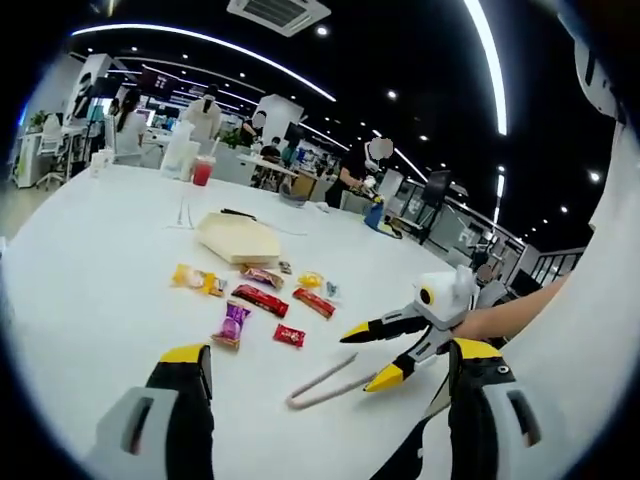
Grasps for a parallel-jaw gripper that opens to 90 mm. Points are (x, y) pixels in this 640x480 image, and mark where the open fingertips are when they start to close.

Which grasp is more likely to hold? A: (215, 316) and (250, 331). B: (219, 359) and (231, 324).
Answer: A

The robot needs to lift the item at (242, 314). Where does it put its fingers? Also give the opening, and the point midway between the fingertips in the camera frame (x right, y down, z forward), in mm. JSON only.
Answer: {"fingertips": [[217, 317], [250, 328]], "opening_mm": 50, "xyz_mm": [-131, 107, 261]}

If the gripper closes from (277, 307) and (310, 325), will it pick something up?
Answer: No

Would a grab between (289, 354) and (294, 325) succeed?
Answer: Yes

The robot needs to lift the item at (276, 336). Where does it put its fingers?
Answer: [[288, 350], [294, 327]]

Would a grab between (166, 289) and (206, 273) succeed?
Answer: Yes

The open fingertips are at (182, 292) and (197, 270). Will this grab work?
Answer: Yes

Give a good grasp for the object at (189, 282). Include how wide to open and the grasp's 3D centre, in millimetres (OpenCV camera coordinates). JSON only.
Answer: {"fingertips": [[168, 292], [183, 262]], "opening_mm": 89, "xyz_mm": [-245, 48, 278]}

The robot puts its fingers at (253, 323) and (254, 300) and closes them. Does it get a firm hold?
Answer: No

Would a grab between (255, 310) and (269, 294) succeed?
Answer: Yes

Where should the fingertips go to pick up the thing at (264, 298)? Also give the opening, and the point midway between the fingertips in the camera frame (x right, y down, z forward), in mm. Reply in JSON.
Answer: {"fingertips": [[257, 315], [274, 294]], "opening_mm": 71, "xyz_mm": [-100, 95, 334]}

